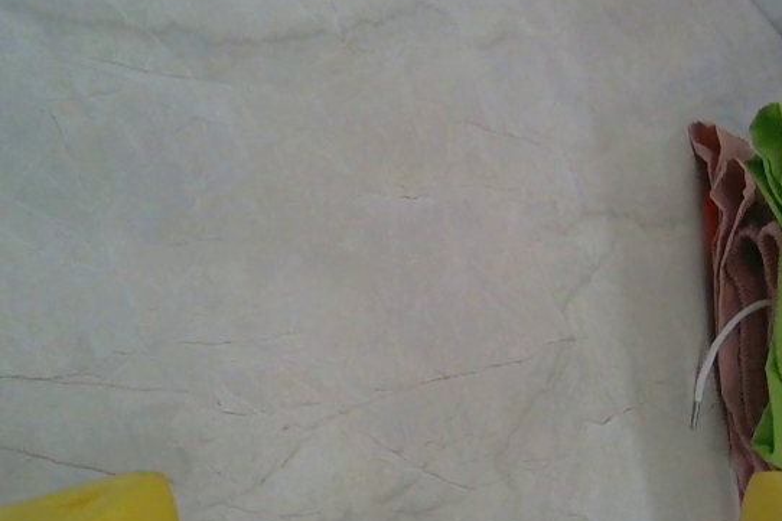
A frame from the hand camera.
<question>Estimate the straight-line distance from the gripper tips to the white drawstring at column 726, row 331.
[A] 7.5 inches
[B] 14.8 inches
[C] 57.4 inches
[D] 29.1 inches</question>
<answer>B</answer>
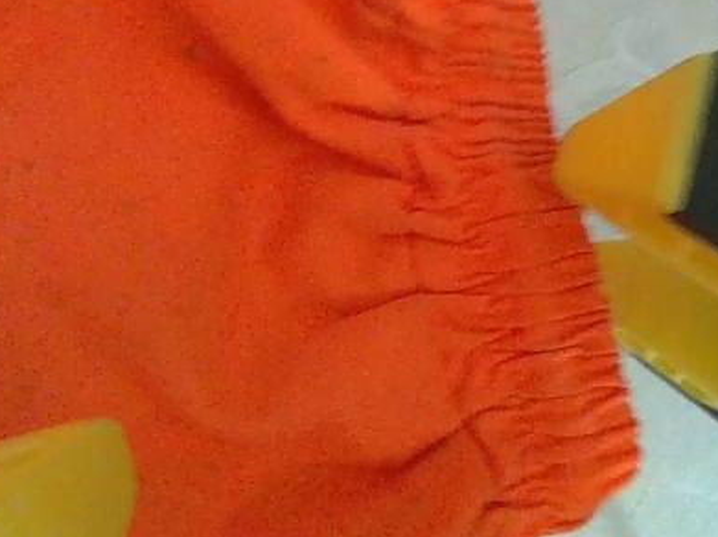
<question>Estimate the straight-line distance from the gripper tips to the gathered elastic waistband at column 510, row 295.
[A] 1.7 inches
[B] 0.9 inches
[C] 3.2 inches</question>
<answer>C</answer>
